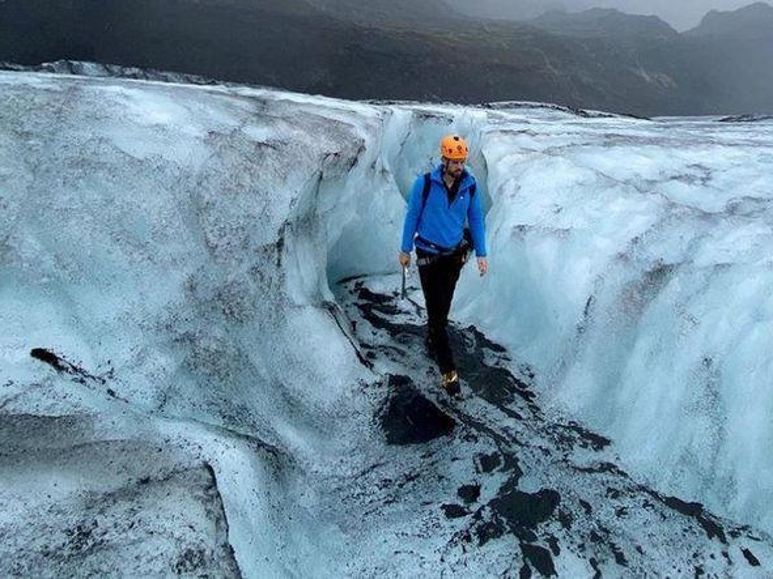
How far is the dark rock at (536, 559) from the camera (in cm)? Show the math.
Edge pixels: (520, 544), (556, 574)
Physical size ≈ 28.6 cm
Size in pixels = √((556 - 520)² + (574 - 544)²) = 47 px
Focal length ≈ 590 px
Distance from the camera = focal length · physical size / size in pixels = 590 · 28.6 / 47 = 359.0 cm
